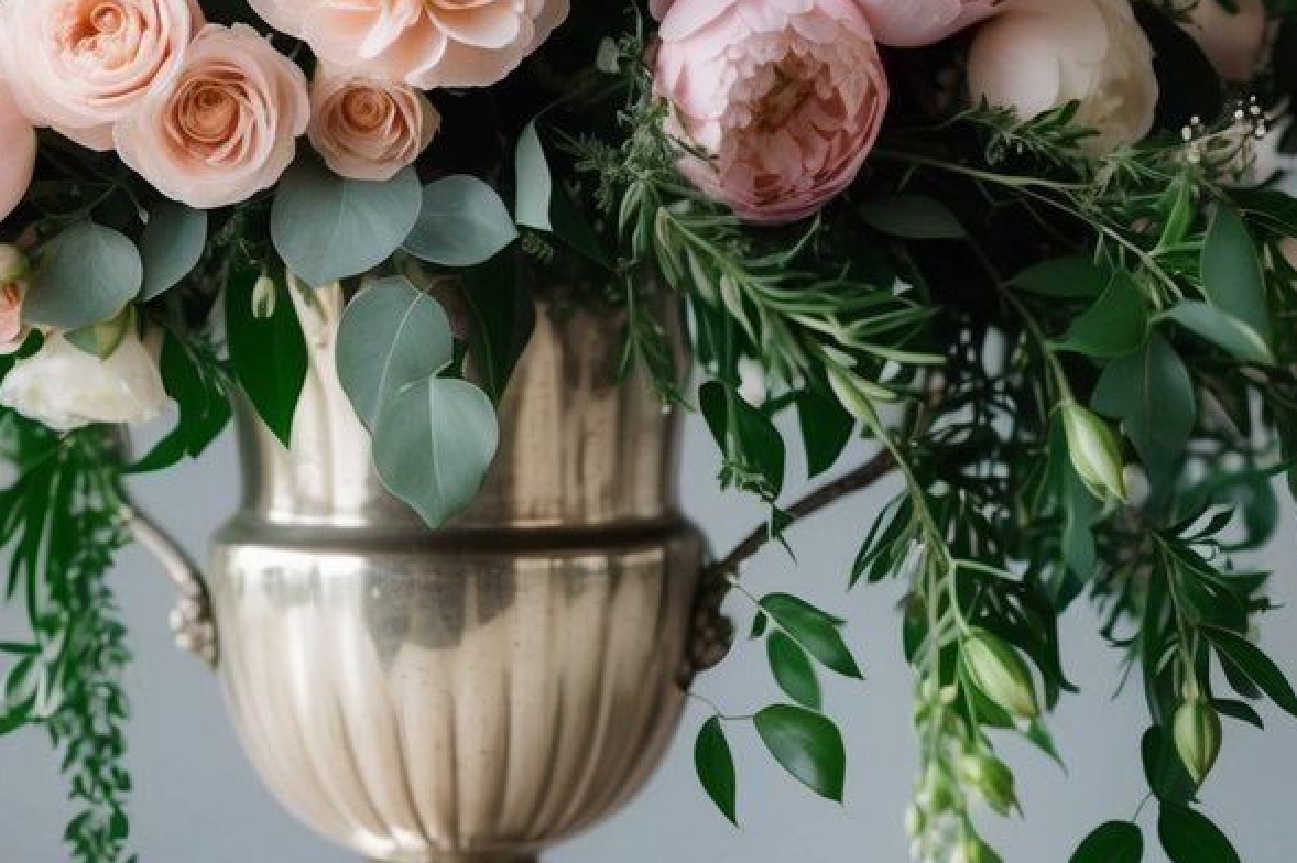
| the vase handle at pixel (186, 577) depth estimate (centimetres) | 124 |
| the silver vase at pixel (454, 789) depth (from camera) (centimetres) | 119 |
